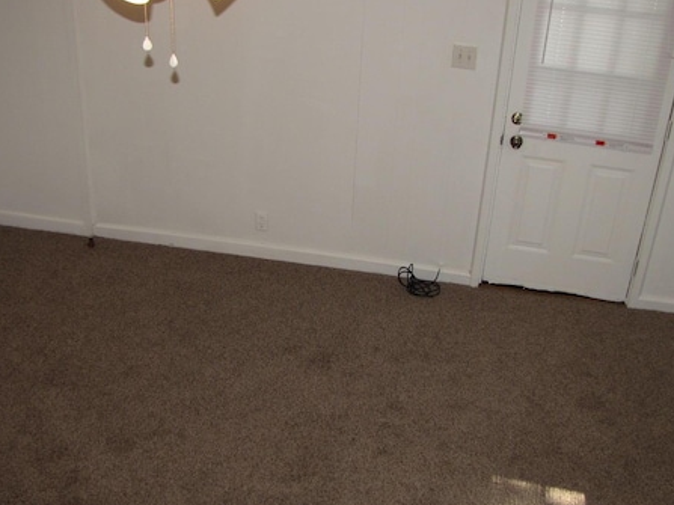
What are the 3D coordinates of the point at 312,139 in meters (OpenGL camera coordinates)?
(-0.14, 0.64, -4.70)

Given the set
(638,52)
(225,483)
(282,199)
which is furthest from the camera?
(282,199)

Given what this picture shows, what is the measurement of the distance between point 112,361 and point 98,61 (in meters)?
1.75

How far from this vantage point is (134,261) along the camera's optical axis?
16.3 ft

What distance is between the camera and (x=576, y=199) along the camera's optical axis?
4600 mm

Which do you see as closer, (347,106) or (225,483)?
(225,483)

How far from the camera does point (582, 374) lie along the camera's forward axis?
4199 mm

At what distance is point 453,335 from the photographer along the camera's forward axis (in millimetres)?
4450

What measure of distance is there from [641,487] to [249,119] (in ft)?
9.00

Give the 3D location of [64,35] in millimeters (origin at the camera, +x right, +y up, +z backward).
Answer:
(-1538, 1224, -4654)

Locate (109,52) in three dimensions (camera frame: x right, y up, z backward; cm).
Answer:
(-129, 113, -467)

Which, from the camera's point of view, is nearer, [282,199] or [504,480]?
[504,480]

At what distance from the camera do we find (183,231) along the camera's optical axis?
512cm

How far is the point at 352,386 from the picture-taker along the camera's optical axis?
405 centimetres

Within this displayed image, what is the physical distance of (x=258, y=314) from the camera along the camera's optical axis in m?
4.54

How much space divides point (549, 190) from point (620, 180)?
37cm

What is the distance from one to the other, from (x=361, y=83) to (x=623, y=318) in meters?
1.94

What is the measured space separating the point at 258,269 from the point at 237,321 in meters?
0.56

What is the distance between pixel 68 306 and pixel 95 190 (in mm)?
888

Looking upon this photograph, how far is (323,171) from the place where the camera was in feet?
15.7

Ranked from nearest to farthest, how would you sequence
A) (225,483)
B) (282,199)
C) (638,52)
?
(225,483)
(638,52)
(282,199)

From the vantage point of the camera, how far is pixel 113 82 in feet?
15.6

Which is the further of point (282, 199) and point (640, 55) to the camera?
point (282, 199)
